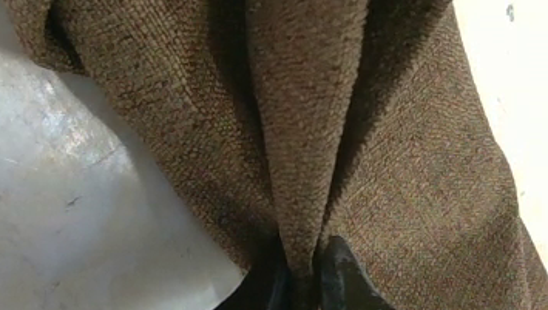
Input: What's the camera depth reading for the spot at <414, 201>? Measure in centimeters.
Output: 16.1 centimetres
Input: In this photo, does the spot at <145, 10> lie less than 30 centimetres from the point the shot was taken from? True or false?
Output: true
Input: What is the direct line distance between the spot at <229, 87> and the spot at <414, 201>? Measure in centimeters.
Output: 5.9 centimetres
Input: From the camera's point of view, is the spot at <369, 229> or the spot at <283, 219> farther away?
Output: the spot at <369, 229>
